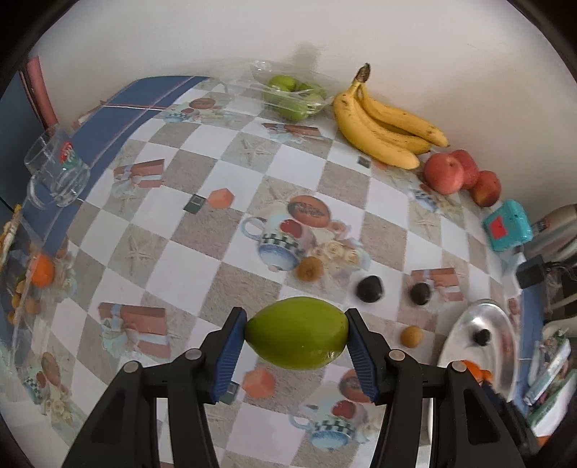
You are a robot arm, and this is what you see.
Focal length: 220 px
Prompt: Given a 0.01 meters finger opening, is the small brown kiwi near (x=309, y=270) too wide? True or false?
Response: true

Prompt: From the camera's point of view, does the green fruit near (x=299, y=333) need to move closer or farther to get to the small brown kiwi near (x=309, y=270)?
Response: farther

